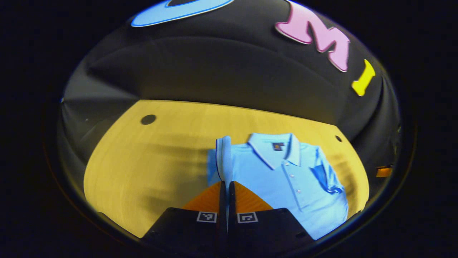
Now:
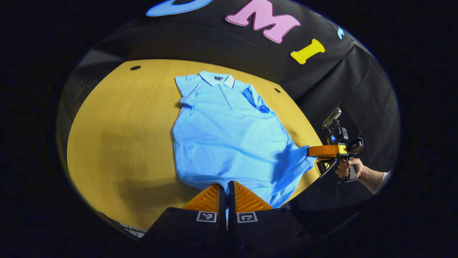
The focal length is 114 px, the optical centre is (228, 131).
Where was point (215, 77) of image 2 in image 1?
[273, 144]
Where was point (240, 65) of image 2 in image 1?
[298, 109]
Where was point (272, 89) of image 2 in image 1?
[334, 138]
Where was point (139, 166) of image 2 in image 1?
out of view
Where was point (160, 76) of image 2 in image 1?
[177, 148]
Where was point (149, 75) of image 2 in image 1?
[159, 144]
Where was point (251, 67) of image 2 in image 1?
[310, 110]
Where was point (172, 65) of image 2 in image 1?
[198, 118]
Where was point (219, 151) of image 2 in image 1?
out of view
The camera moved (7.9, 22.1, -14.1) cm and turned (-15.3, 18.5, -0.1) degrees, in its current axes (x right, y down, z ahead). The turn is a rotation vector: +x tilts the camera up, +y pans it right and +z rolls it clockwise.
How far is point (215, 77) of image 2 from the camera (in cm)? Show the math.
Match in image 1: (273, 144)
Lens distortion: too large to triangulate
Depth ≈ 44.8 cm
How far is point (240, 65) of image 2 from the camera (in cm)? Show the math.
Match in image 1: (298, 109)
Lens distortion: too large to triangulate
Depth ≈ 55.1 cm
